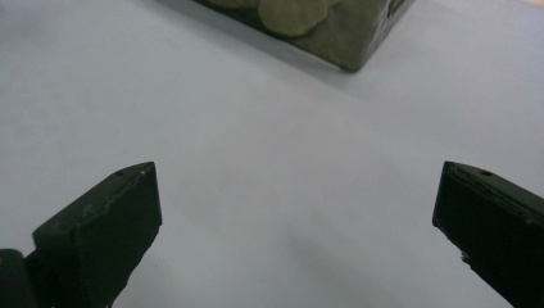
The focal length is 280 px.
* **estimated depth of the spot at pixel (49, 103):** 8.3 inches
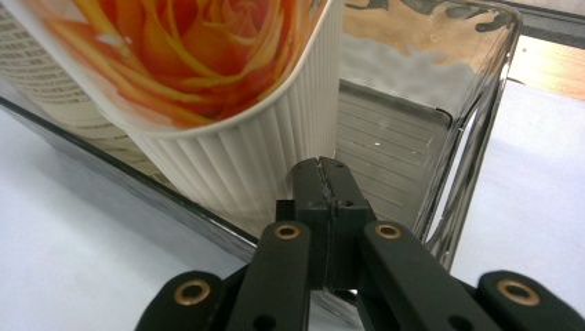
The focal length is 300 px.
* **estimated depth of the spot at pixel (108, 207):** 7.5 inches
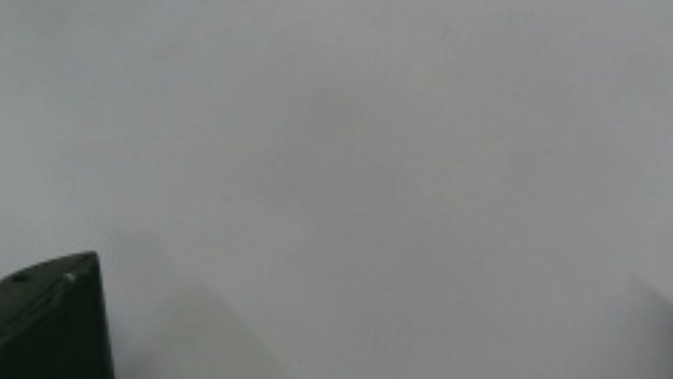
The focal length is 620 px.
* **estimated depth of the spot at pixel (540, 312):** 4.0 inches
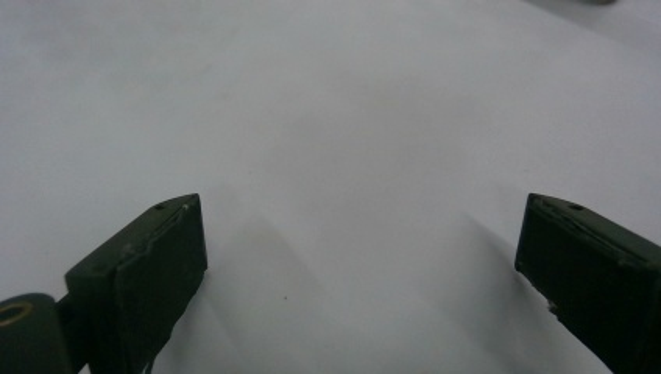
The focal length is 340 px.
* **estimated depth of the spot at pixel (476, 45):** 5.7 inches
